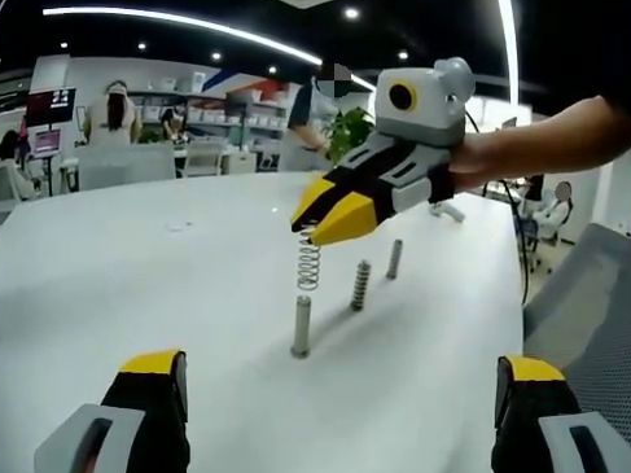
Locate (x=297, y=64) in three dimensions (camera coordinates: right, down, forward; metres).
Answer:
(-0.482, -3.638, 5.013)

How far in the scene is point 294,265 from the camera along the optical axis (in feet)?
1.313

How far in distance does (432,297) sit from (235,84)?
5639mm

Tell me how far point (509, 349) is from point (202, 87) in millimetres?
5629

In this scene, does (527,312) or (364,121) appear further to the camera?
(364,121)

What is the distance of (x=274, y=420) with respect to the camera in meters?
0.156

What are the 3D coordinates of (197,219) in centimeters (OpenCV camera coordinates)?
(-25.5, -3.5, 55.4)

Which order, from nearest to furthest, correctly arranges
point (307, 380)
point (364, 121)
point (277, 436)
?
point (277, 436)
point (307, 380)
point (364, 121)

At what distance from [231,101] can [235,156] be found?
4.440ft

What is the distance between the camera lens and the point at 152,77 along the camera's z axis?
3708 mm

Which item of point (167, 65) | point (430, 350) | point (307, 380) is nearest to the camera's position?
point (307, 380)

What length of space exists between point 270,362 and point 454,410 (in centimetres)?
15.4

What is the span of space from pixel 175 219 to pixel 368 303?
1.472 feet

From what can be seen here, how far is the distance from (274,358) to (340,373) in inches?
2.25

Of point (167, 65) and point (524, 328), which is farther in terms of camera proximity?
point (167, 65)

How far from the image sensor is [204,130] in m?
4.590

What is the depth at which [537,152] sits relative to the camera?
207 millimetres

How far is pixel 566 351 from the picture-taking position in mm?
205

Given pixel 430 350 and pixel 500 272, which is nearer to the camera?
pixel 430 350

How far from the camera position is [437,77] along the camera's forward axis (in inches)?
6.80

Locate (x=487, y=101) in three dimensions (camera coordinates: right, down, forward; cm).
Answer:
(314.7, -254.5, 393.4)

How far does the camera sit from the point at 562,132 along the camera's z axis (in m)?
0.189

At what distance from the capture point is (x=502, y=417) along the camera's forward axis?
0.203 ft
